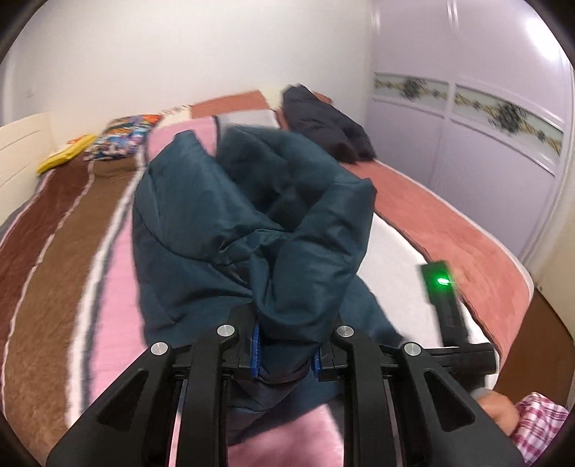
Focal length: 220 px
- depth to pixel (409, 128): 1.285 m
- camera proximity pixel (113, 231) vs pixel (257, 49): pixel (113, 231)
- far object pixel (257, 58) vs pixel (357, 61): pixel (357, 61)
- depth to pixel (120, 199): 0.592 m
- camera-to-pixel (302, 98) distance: 1.038 m
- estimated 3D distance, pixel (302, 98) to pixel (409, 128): 0.849 m
